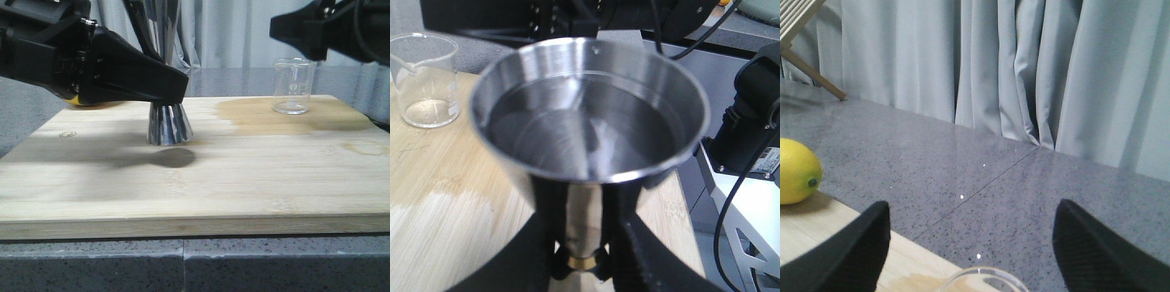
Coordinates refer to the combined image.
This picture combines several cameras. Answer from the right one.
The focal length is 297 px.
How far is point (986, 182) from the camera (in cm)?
41.1
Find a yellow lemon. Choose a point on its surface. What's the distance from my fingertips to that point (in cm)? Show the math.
Where the fingertips would meet: pixel (979, 220), depth ≈ 11.7 cm
Yellow lemon: pixel (796, 170), depth ≈ 27.9 cm
Forward = object depth - fingertip depth = 27.9 - 11.7 = 16.2 cm
Right of the fingertips ≈ -16.8 cm
Down from the fingertips ≈ -0.4 cm
Total distance = sqrt(forward^2 + right^2 + down^2) = sqrt(16.2^2 + (-16.8)^2 + (-0.4)^2) = 23.3 cm
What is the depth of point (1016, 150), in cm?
53.0
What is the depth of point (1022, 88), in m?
0.52
